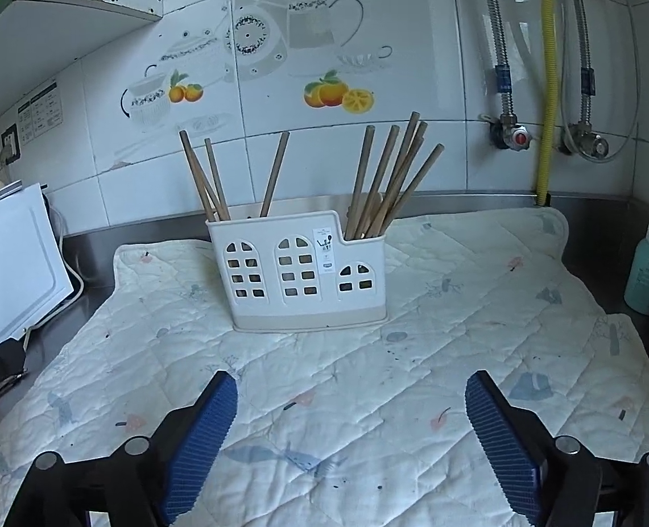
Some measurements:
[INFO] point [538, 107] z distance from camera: 16 in
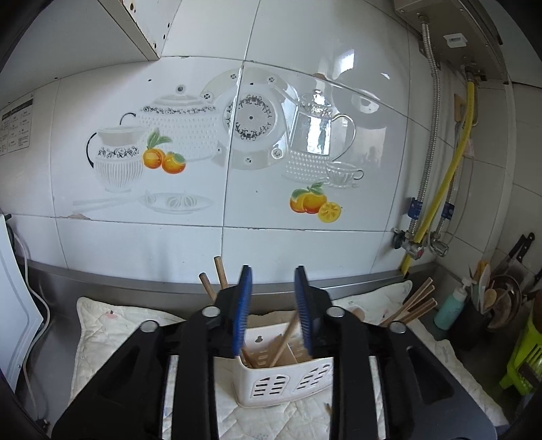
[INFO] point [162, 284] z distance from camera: 12 in
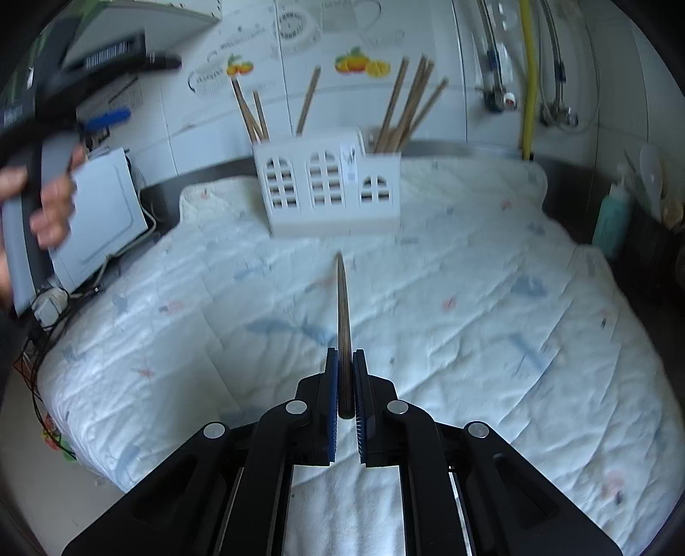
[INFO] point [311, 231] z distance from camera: 14 in
